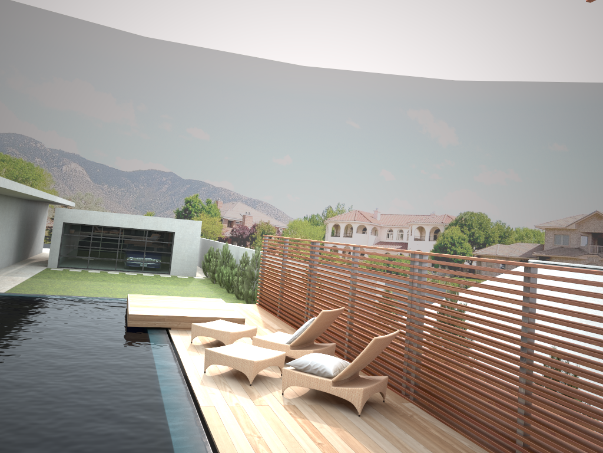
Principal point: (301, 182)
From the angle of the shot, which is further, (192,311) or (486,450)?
(192,311)

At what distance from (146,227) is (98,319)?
16617mm

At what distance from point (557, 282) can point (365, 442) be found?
36.2 ft

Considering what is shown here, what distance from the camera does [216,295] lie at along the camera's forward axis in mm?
19218

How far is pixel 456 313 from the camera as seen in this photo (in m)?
5.46

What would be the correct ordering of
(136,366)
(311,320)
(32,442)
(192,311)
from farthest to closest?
1. (192,311)
2. (311,320)
3. (136,366)
4. (32,442)

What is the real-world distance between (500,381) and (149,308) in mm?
6594

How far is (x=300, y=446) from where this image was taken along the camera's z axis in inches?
177

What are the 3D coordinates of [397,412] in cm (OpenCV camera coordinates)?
(104, 248, 563)

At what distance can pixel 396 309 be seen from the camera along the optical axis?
6.74m

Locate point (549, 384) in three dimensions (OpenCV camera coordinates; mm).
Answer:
(1993, 1624, 4188)

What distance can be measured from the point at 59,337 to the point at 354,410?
468cm

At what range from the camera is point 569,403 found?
3987 millimetres

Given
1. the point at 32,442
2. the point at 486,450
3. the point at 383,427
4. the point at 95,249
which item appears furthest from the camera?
the point at 95,249

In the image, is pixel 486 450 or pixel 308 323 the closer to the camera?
pixel 486 450

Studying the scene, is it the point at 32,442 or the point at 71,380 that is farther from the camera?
the point at 71,380

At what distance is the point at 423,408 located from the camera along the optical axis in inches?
227

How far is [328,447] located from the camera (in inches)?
178

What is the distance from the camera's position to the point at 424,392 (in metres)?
5.80

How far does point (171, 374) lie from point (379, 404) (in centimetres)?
250

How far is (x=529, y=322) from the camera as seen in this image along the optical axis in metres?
4.52

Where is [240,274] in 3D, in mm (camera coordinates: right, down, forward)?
(-2179, 3277, 18604)

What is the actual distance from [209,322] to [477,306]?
821 cm
